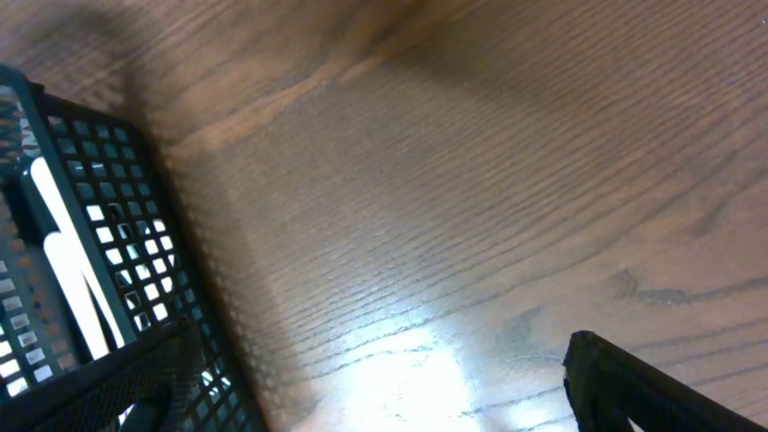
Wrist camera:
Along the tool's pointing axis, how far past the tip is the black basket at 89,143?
14 centimetres

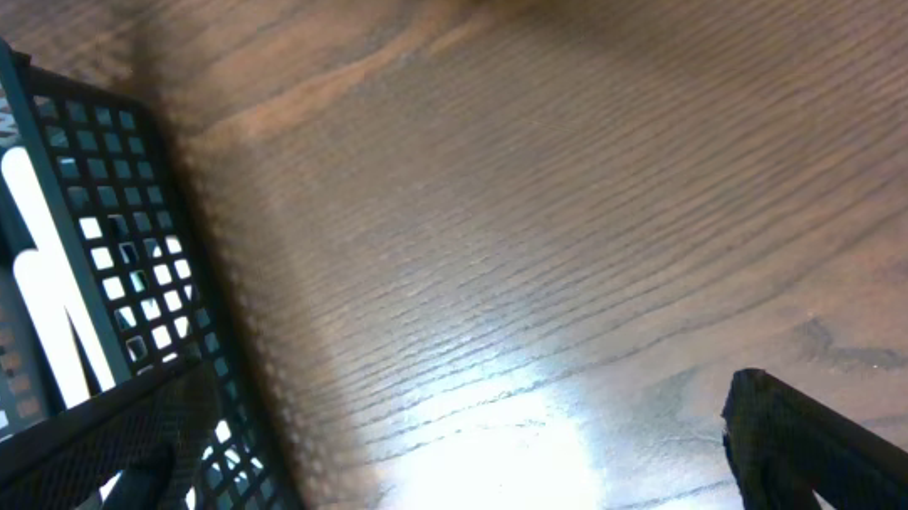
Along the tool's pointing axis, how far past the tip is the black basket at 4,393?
13 centimetres

